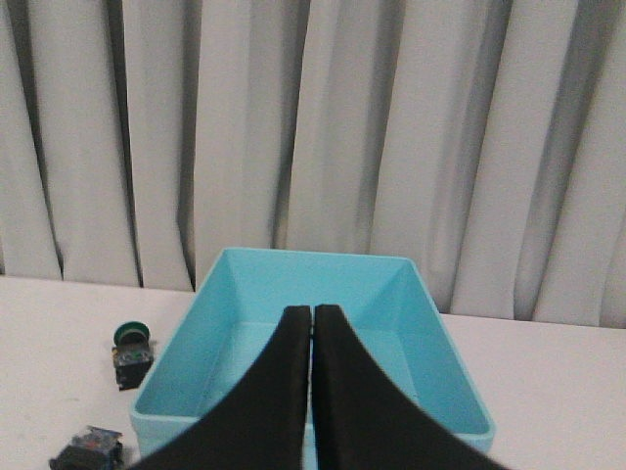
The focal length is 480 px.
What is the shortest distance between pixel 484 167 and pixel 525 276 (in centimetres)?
17.5

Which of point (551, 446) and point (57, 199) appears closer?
point (551, 446)

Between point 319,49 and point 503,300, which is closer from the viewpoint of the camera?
point 319,49

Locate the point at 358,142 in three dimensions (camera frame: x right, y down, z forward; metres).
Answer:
(0.063, -0.104, 0.621)

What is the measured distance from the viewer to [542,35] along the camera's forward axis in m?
0.540

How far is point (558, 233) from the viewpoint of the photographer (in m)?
0.634

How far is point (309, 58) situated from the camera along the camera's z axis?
566mm

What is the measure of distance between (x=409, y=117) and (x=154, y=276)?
1.364 ft

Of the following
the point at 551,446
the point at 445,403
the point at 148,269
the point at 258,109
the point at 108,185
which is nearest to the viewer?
the point at 445,403

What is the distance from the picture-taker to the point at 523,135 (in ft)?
1.905

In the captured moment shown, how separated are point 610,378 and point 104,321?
2.001ft

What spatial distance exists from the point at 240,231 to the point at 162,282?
14.9 cm

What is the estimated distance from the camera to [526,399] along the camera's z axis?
20.21 inches

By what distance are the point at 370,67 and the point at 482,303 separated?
356 millimetres

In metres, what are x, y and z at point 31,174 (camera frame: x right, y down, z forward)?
(-0.369, -0.065, 0.646)

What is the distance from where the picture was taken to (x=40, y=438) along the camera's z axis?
41.7 cm

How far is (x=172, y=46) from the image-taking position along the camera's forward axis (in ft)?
1.867

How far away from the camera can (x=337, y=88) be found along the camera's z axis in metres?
0.589

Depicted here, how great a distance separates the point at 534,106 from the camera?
56.8 cm

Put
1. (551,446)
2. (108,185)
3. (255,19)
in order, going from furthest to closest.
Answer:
(108,185), (255,19), (551,446)

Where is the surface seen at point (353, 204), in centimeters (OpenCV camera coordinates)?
(6.0, -2.6, 65.4)

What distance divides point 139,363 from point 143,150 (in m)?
0.266
